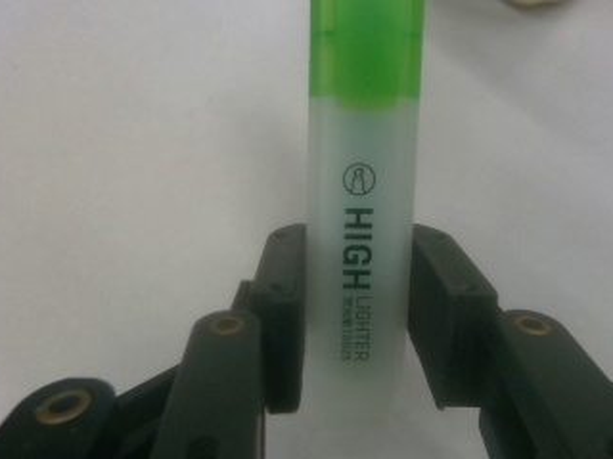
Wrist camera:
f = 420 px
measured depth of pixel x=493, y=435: 6.8 cm
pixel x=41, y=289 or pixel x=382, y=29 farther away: Pixel x=41, y=289
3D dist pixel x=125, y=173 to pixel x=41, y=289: 5.4 cm
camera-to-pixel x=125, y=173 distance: 17.3 cm
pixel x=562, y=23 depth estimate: 17.3 cm
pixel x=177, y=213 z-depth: 16.4 cm
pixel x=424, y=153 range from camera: 16.1 cm
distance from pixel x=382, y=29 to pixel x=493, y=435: 7.5 cm
